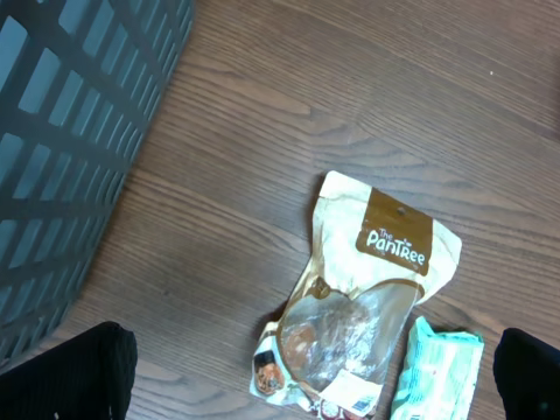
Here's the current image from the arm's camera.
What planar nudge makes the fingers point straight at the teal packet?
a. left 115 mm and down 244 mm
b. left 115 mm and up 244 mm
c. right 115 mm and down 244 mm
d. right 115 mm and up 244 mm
c
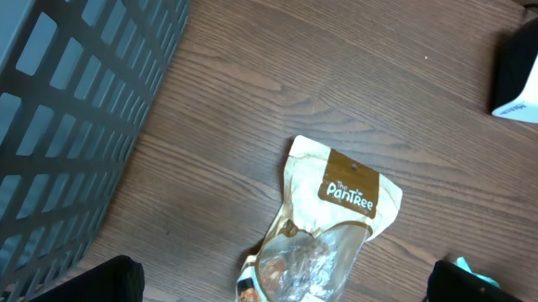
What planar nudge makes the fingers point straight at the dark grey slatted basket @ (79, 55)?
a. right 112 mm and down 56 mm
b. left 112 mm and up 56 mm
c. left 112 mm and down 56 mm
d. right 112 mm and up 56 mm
b
